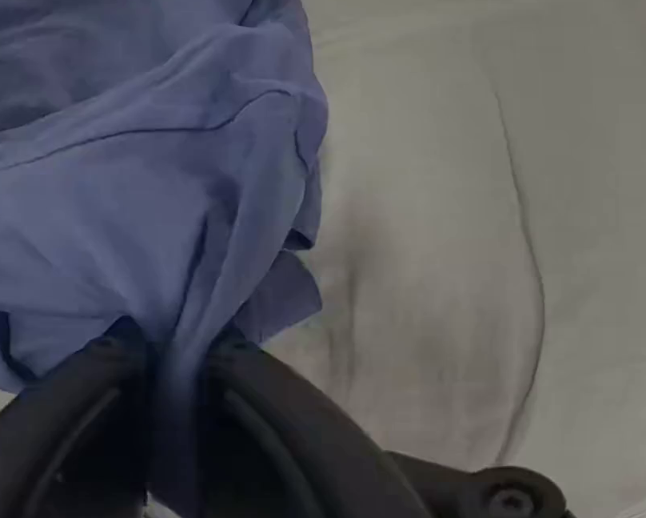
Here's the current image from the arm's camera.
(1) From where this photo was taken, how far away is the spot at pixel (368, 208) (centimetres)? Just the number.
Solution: 21.8
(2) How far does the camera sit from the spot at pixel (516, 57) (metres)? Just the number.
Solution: 0.279
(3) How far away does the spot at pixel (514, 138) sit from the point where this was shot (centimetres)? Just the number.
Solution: 24.7
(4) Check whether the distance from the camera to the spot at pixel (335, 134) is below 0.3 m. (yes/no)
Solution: yes
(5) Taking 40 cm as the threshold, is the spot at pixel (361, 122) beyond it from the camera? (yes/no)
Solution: no
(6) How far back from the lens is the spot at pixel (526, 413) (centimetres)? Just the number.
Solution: 18.7
